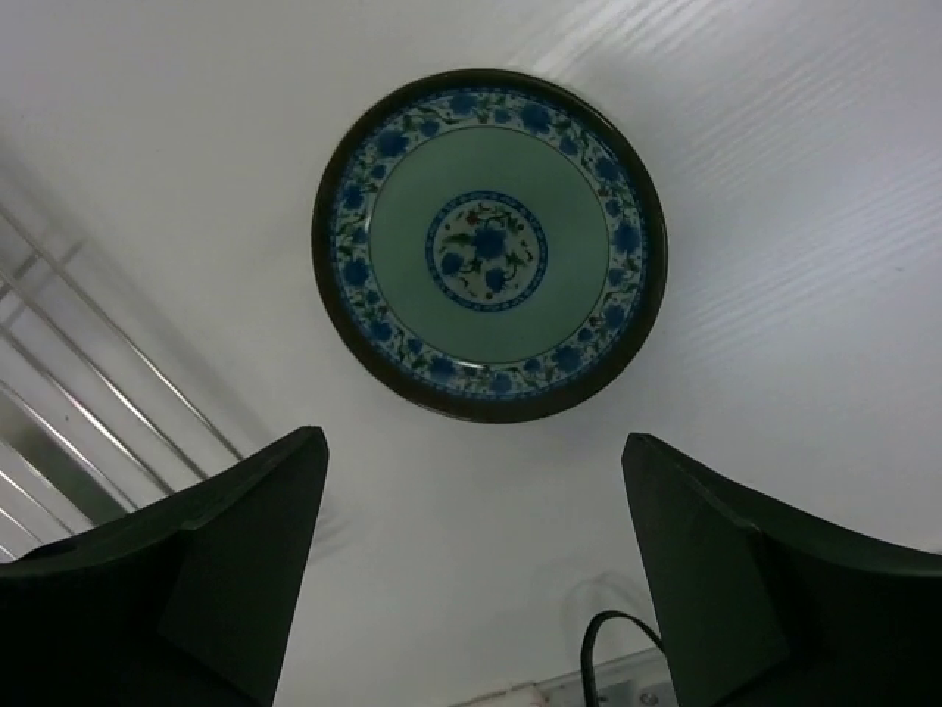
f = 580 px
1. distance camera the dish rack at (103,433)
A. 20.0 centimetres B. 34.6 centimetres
B
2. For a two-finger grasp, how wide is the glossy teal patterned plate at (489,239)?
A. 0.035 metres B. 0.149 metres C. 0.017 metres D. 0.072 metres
B
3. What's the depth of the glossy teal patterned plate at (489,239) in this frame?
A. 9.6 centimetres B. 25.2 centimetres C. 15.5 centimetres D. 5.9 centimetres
B
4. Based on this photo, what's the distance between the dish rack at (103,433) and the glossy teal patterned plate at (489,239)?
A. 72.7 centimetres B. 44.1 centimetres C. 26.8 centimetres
C
